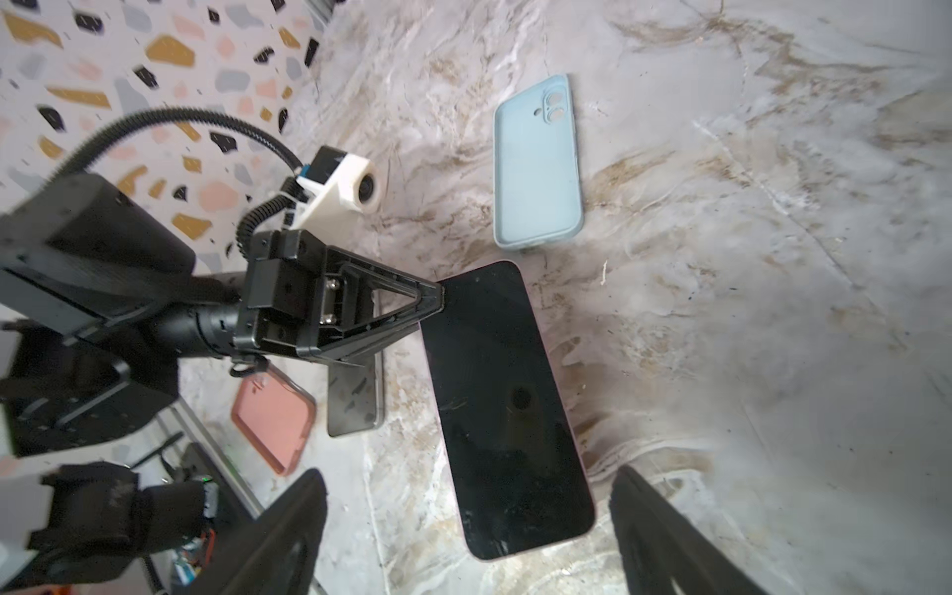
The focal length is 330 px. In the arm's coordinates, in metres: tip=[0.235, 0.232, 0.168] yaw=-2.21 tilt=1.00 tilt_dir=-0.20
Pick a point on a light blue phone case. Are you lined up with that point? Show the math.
Light blue phone case: pixel (538, 165)
Spot straight below the gripper: (573, 466)
Gap right in the image ≈ -0.014 m
Gap up in the image ≈ 0.222 m
Image right, in the arm's axes = (cos(yaw), sin(yaw)) = (cos(-2.21), sin(-2.21)) = (-0.597, -0.803)
Image up, in the arm's axes = (-sin(yaw), cos(yaw)) = (0.803, -0.597)
Move = gap right × image right + gap up × image up = -0.014 × (-0.597, -0.803) + 0.222 × (0.803, -0.597) = (0.187, -0.121) m
Target = tip + move = (0.235, 0.232) + (0.187, -0.121) = (0.422, 0.111) m
Length of the move = √(0.187² + (-0.121)²) = 0.223 m
Lined up (within 0.02 m)? 0.223 ≥ 0.02, so no
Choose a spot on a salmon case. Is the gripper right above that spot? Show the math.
Salmon case: pixel (272, 412)
Spot straight below the gripper: (573, 466)
Gap right in the image ≈ -0.353 m
Gap up in the image ≈ 0.044 m
Image right, in the arm's axes = (cos(yaw), sin(yaw)) = (cos(-2.21), sin(-2.21)) = (-0.597, -0.803)
Image up, in the arm's axes = (-sin(yaw), cos(yaw)) = (0.803, -0.597)
Move = gap right × image right + gap up × image up = -0.353 × (-0.597, -0.803) + 0.044 × (0.803, -0.597) = (0.246, 0.257) m
Target = tip + move = (0.235, 0.232) + (0.246, 0.257) = (0.481, 0.489) m
Length of the move = √(0.246² + 0.257²) = 0.356 m
Lined up (within 0.02 m)? 0.356 ≥ 0.02, so no
